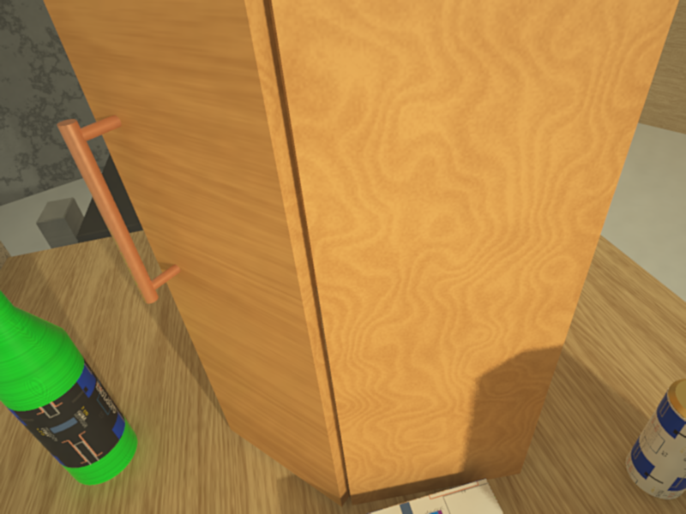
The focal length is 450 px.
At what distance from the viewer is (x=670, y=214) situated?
7.188 ft

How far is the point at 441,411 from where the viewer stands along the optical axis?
1.270 feet

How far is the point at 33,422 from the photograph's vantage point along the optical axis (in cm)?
43.3

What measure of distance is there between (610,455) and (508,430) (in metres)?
0.163

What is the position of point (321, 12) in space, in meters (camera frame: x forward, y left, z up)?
(0.188, 0.009, 0.103)

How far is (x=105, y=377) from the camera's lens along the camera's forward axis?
63.6 centimetres

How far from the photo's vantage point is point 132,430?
548mm

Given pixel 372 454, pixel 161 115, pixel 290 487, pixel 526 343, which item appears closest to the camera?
pixel 161 115

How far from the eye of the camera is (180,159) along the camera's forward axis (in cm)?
27.4

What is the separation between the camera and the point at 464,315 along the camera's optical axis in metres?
0.316

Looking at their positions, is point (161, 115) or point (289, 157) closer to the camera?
point (289, 157)

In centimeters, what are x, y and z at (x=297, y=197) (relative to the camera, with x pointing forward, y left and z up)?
(24.7, 2.5, 3.3)

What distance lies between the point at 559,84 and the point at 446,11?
0.072 meters

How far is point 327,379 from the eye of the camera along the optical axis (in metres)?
0.349

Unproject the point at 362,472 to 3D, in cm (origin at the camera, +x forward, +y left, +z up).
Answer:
(43.2, -1.9, -20.9)

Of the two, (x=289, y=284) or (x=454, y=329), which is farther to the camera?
(x=454, y=329)

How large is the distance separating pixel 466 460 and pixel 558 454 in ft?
0.417

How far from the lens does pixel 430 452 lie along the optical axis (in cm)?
42.8

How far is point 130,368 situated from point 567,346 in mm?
615

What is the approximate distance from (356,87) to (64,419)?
1.440ft

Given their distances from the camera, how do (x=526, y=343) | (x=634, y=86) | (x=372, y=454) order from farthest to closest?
1. (x=372, y=454)
2. (x=526, y=343)
3. (x=634, y=86)

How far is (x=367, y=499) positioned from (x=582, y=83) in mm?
430
